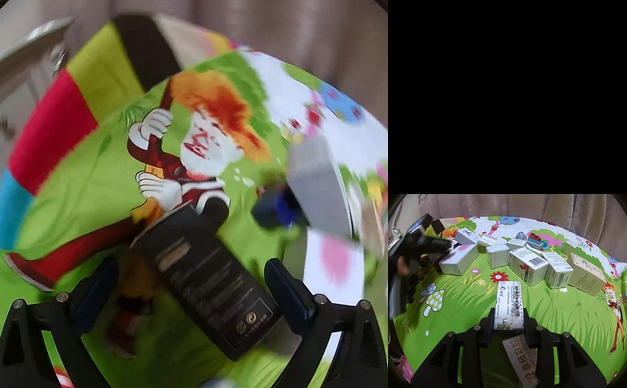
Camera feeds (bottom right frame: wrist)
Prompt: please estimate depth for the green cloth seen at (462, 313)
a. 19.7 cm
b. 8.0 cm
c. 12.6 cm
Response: c

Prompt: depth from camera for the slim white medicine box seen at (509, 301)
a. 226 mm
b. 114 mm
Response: b

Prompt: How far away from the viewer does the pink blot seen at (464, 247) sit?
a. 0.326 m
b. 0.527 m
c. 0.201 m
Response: c

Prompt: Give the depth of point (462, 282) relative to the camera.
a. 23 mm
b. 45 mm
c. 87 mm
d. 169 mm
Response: d

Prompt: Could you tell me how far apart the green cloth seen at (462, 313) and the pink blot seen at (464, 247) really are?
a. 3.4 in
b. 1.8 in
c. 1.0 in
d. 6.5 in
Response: d

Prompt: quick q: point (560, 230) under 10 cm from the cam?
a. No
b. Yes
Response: a

